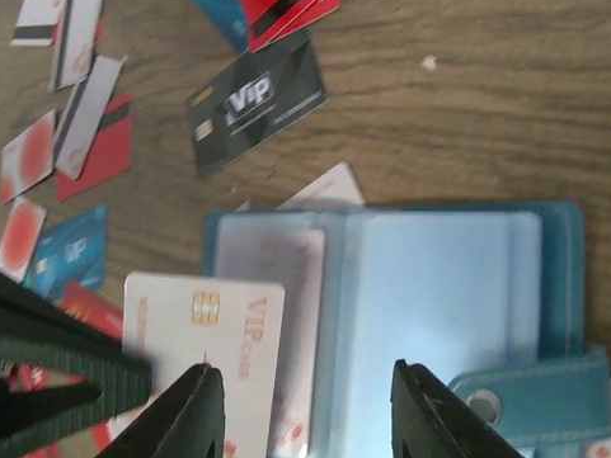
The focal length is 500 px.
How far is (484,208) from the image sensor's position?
170 millimetres

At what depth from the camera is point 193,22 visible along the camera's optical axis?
0.288 m

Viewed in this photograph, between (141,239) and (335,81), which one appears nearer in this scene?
(335,81)

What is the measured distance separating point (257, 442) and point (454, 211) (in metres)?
0.104

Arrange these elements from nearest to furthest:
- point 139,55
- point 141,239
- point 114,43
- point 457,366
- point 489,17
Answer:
point 457,366 < point 489,17 < point 141,239 < point 139,55 < point 114,43

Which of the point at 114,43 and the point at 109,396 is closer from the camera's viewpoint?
the point at 109,396

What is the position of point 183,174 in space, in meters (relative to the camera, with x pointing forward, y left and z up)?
(0.269, 0.066, 0.030)

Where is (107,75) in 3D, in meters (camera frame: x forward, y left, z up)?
(0.335, 0.136, 0.106)

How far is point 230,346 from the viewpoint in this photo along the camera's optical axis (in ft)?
0.562

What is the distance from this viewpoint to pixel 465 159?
0.582 feet

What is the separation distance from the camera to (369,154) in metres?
0.202

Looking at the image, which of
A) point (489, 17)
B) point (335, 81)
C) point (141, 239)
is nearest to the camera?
point (489, 17)

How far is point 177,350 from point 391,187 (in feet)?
0.326

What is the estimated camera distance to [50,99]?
0.382 metres

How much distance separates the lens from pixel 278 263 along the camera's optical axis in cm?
20.1

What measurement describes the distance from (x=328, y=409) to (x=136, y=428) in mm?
123

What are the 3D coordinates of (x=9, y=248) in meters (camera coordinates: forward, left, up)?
(0.377, 0.228, -0.015)

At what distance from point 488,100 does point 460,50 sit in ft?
0.081

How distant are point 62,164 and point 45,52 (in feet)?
0.404

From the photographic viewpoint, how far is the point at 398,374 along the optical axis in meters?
0.093

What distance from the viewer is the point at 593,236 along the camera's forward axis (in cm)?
15.0

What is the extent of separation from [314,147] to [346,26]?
0.187 ft

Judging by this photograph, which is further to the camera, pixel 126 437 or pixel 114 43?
pixel 114 43
